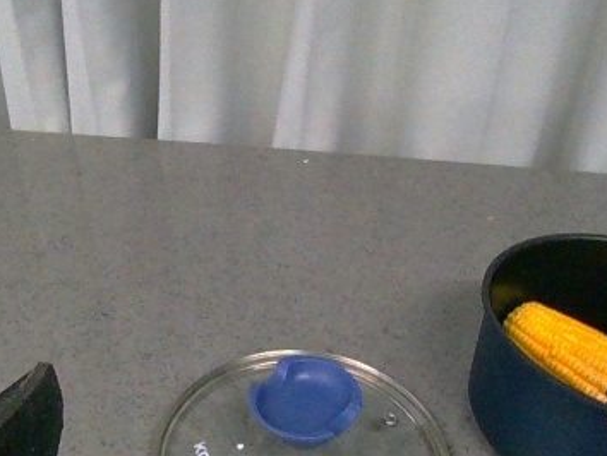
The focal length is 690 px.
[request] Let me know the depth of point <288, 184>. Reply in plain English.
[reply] Roughly 27 inches from the viewpoint.
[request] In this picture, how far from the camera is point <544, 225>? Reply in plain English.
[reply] 25 inches, roughly.
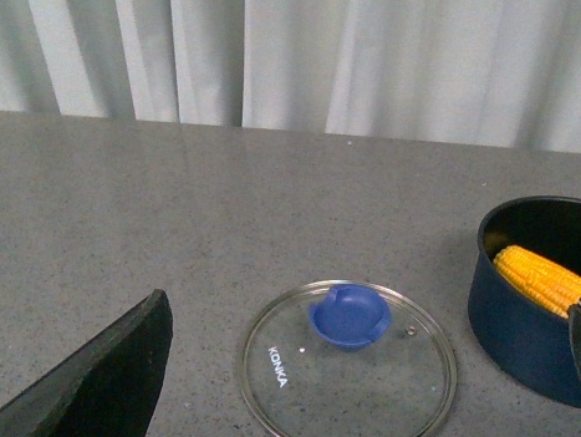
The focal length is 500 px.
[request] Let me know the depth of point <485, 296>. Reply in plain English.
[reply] Roughly 15 inches from the viewpoint.
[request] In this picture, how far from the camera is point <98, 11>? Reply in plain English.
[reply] 28 inches, roughly.
